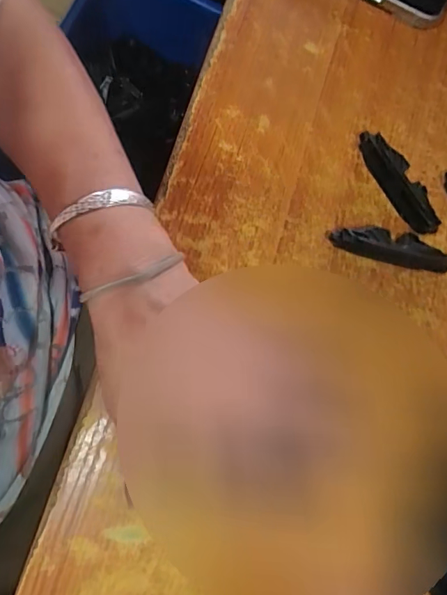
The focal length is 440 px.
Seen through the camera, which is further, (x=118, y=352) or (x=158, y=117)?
(x=158, y=117)

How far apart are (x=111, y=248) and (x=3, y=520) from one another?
0.319m

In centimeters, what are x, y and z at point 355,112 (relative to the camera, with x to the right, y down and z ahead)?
(9.5, -14.1, 32.8)

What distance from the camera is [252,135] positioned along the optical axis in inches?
12.20

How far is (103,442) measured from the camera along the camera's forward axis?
27.6 cm

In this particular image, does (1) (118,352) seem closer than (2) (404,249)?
Yes

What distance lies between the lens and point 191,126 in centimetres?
30.0

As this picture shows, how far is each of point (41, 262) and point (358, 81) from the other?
0.305 m

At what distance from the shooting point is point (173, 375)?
0.249 meters

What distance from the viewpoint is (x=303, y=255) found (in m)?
0.312

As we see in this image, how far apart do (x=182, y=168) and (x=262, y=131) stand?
6.6cm

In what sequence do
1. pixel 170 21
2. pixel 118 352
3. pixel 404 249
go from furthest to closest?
pixel 170 21 → pixel 404 249 → pixel 118 352

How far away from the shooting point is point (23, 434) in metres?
0.361

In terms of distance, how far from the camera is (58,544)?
26.8 centimetres

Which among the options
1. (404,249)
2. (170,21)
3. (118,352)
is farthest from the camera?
(170,21)

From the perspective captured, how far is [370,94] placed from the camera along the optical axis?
330 mm

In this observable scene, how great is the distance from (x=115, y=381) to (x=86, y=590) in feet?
0.423

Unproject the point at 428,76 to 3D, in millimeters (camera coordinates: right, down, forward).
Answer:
(153, -172, 341)

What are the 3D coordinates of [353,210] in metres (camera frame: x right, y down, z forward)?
(0.089, -0.066, 0.324)

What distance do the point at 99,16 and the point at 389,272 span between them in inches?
26.52

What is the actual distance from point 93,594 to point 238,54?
1.199 ft

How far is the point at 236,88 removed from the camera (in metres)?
0.310
